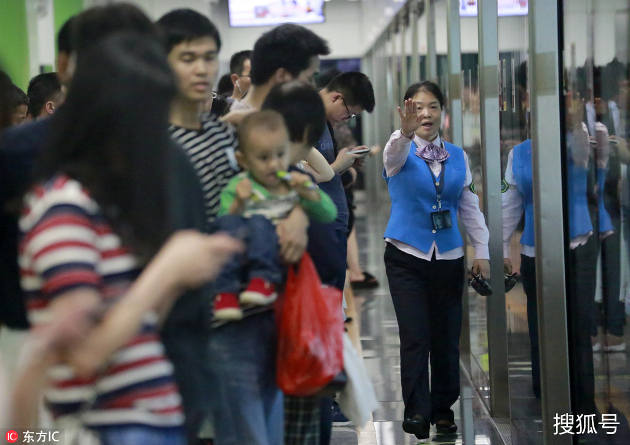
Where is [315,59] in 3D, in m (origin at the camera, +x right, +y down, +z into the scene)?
(0.00, -0.57, 5.97)

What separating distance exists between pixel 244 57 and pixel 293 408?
5.96 m

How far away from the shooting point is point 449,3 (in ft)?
40.1

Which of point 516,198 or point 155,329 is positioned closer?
point 155,329

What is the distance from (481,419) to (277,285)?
4562 millimetres

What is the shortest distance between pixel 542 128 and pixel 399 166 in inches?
66.3

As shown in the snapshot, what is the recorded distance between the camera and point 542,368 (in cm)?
720

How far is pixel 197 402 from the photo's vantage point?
3.56 meters

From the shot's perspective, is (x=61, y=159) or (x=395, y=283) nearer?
(x=61, y=159)

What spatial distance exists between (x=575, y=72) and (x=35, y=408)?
4.27m

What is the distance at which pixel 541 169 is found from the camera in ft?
23.3

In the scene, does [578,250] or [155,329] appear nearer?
[155,329]

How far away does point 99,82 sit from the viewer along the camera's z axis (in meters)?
2.97

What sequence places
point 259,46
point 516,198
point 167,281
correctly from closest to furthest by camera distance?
point 167,281, point 259,46, point 516,198

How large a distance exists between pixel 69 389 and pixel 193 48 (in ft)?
6.48

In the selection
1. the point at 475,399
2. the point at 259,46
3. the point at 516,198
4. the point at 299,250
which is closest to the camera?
the point at 299,250

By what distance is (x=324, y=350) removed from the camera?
5.04 meters

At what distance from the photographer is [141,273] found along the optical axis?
9.96 ft

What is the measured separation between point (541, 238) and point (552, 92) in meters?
0.62

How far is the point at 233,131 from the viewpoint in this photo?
523cm

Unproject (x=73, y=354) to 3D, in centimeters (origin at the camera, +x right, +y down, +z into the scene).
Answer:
(-37, 20, 263)

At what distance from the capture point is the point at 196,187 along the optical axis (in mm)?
3689

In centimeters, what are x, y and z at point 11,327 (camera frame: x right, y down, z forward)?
(-70, 24, 395)
